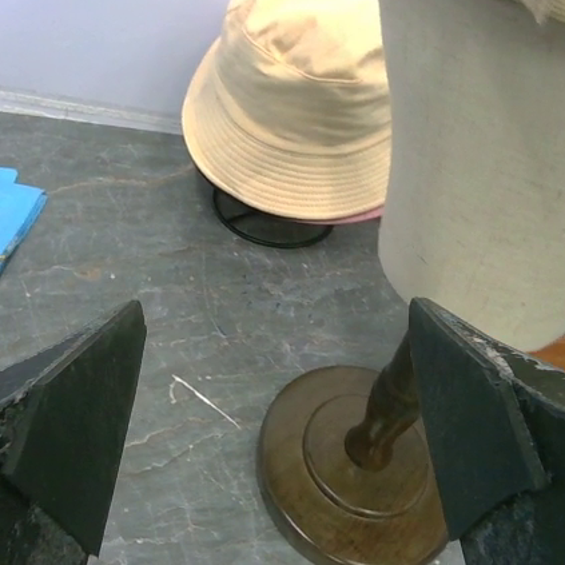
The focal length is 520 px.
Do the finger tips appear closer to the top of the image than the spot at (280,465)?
yes
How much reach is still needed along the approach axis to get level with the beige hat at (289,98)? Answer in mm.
283 millimeters
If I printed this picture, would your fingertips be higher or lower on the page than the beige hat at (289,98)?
lower
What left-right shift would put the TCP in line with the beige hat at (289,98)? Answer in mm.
right 9 millimeters
